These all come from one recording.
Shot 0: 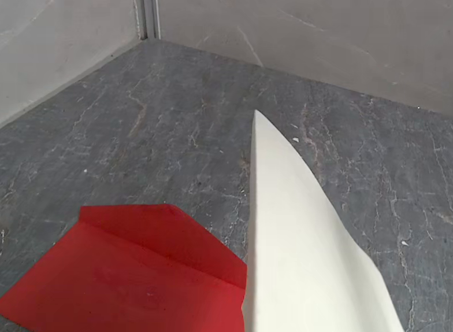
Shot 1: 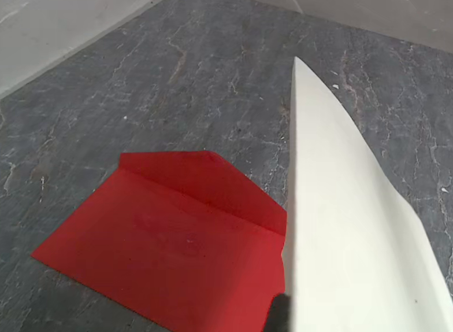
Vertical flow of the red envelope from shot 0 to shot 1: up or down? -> Up
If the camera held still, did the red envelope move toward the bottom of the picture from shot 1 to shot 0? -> Yes
